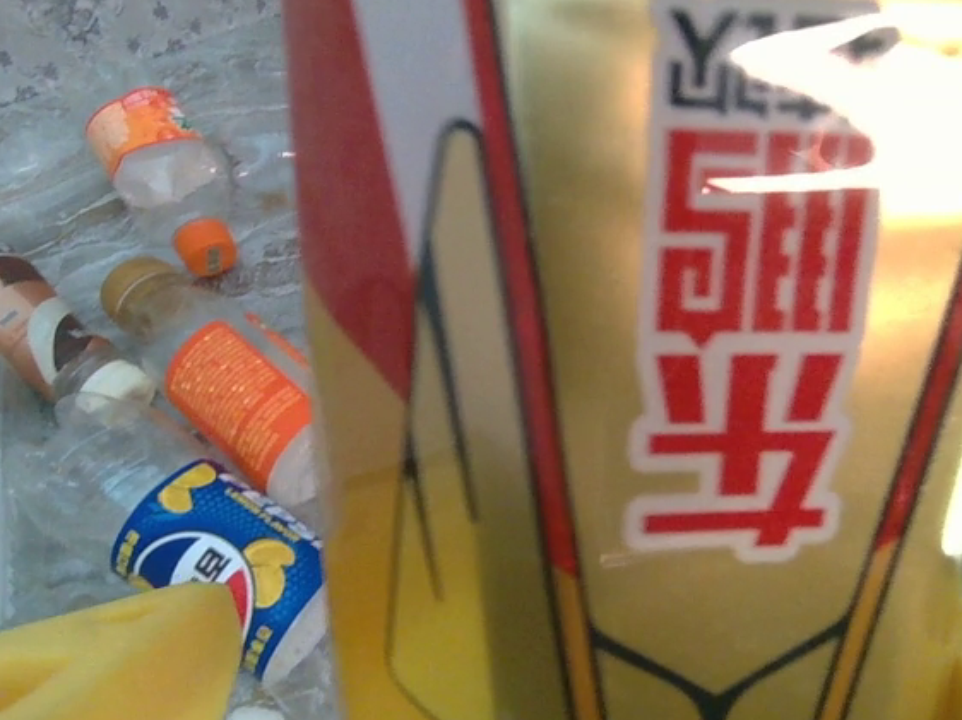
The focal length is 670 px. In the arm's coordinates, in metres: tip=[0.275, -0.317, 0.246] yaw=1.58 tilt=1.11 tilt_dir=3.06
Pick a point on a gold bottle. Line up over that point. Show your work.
Gold bottle: at (692, 404)
Going straight down, the gripper lands at: (538, 622)
Offset right in the image ≈ 0.003 m
Offset up in the image ≈ 0.002 m
Image right, in the arm's axes = (cos(yaw), sin(yaw)) = (cos(1.58), sin(1.58)) = (-0.009, 1.000)
Image up, in the arm's axes = (-sin(yaw), cos(yaw)) = (-1.000, -0.009)
Move = offset right · image right + offset up · image up = 0.003 · (-0.009, 1.000) + 0.002 · (-1.000, -0.009) = (-0.002, 0.003) m
Target = tip + move = (0.275, -0.317) + (-0.002, 0.003) = (0.273, -0.314) m
Length of the move = √((-0.002)² + 0.003²) = 0.004 m
Lined up before moving (within 0.02 m)? 0.004 < 0.02, so yes
